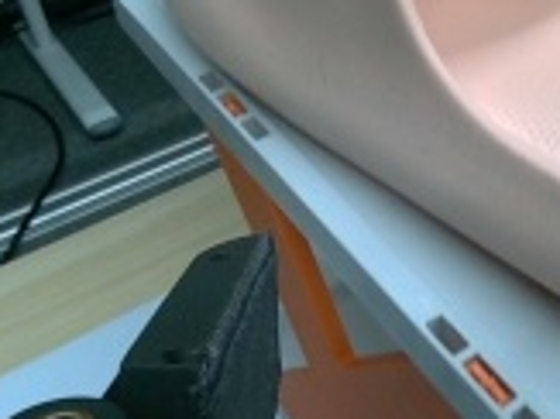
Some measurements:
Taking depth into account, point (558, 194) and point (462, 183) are 2.2cm apart.
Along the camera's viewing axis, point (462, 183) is 15.4cm out.
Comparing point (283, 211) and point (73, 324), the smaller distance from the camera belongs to point (283, 211).
